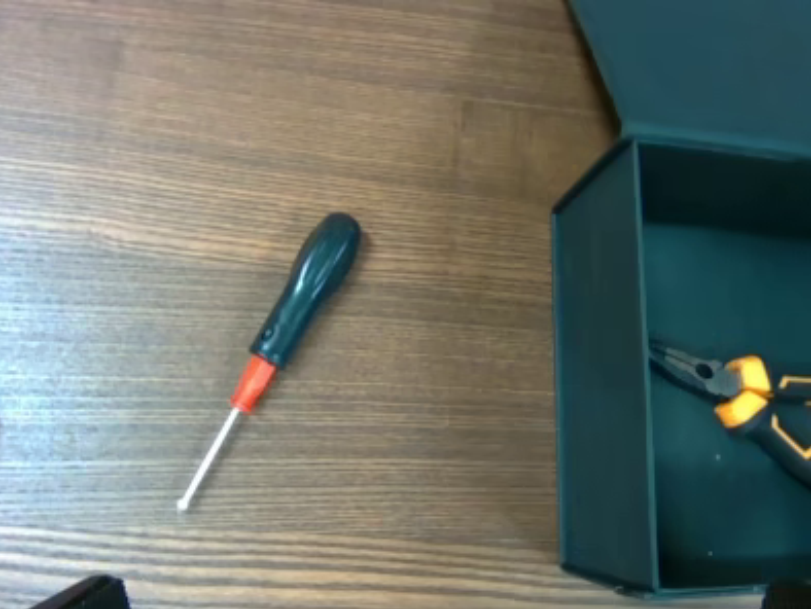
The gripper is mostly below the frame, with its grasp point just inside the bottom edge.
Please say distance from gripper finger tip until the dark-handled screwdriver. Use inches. 8.7 inches.
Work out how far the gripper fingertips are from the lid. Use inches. 12.5 inches.
